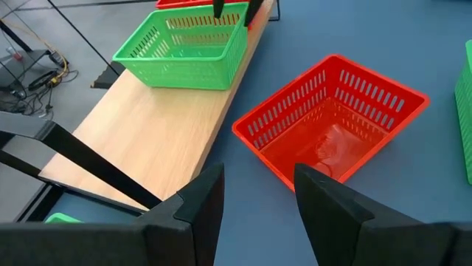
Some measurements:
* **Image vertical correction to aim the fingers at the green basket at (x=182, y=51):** up
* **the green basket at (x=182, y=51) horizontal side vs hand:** left
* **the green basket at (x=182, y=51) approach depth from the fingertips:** 308 millimeters
